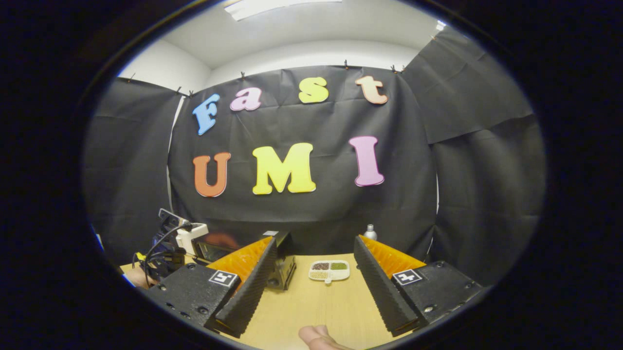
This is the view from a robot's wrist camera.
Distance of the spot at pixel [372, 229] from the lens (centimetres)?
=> It's 61.7 centimetres away.
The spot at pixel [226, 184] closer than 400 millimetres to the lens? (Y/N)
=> N
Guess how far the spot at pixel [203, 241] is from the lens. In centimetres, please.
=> I'd say 42.4 centimetres.
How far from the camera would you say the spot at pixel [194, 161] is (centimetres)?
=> The spot at pixel [194, 161] sits about 82.9 centimetres away.
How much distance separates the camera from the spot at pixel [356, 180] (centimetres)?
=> The spot at pixel [356, 180] sits about 80.3 centimetres away.
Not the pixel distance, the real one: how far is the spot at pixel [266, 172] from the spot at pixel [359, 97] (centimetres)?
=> Somewhere around 78.2 centimetres.
